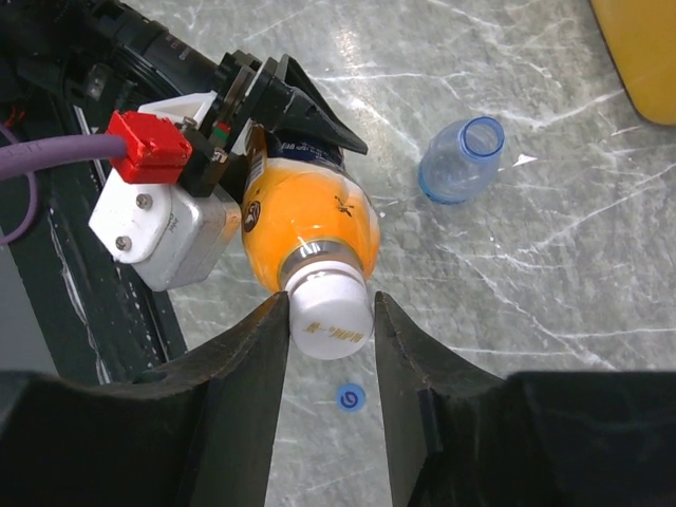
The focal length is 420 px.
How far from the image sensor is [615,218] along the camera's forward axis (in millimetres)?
445

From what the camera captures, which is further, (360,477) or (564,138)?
(360,477)

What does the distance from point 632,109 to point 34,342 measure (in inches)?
27.93

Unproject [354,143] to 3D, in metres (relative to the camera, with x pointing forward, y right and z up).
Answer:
(0.256, 0.005, 0.067)

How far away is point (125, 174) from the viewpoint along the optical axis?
0.12 meters

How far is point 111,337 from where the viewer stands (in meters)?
0.47

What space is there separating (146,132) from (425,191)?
0.31m

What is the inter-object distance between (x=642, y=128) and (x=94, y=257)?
614mm

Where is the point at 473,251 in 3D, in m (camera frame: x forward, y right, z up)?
(0.452, 0.139, -0.001)

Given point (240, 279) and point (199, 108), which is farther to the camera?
point (240, 279)

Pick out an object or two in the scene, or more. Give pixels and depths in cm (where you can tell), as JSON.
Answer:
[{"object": "white cap", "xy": [330, 308], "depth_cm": 14.0}, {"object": "blue cap", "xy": [349, 397], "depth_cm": 46.4}, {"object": "clear water bottle", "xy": [462, 161]}]

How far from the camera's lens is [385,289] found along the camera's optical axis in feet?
1.50

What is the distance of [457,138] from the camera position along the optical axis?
0.976 feet

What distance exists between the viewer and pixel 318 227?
163mm

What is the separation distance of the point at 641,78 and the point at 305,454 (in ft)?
1.72

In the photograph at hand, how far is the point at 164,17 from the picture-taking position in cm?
44.1

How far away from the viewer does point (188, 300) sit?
0.47 metres
